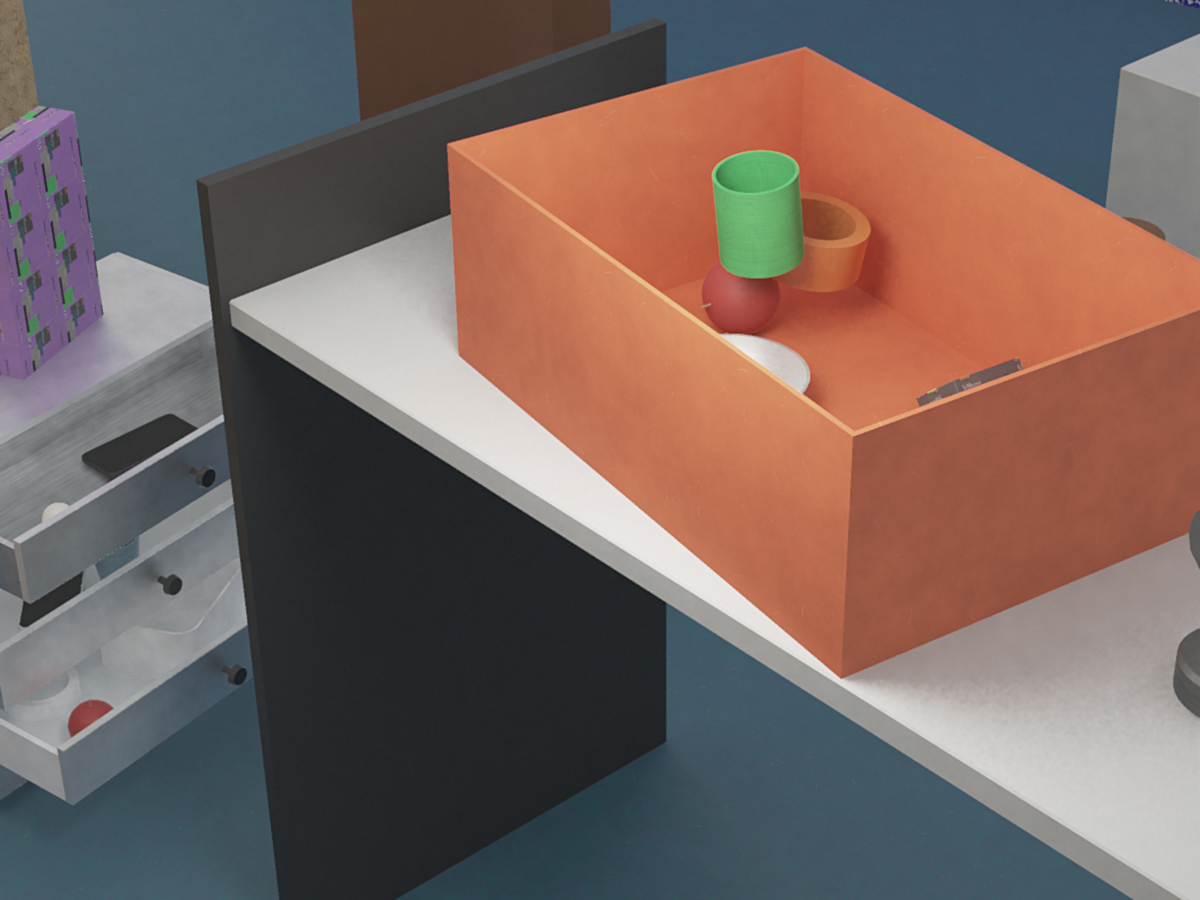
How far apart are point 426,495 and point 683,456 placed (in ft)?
2.526

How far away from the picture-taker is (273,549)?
2.541 meters

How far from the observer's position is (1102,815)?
169.5 centimetres

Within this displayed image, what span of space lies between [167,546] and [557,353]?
43.88 inches

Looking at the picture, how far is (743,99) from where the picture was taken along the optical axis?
230.7 centimetres

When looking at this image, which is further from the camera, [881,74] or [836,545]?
[881,74]

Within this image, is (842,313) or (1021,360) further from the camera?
(842,313)

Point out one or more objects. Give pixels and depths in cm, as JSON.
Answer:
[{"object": "mug", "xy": [758, 214], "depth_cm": 211.1}]

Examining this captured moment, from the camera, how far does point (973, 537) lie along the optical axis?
6.046 ft

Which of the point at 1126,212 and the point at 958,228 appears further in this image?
the point at 1126,212

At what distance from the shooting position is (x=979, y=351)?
222.3 centimetres

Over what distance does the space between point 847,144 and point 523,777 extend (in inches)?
40.79

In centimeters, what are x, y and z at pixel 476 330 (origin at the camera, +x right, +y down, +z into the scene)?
(-11.5, -11.1, 221.4)

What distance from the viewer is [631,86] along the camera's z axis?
2.626m

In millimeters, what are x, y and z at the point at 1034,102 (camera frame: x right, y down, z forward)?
(892, -713, 4892)

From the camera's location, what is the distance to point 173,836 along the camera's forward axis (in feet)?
9.896

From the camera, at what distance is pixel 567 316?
204.6cm

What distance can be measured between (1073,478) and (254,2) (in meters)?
3.874
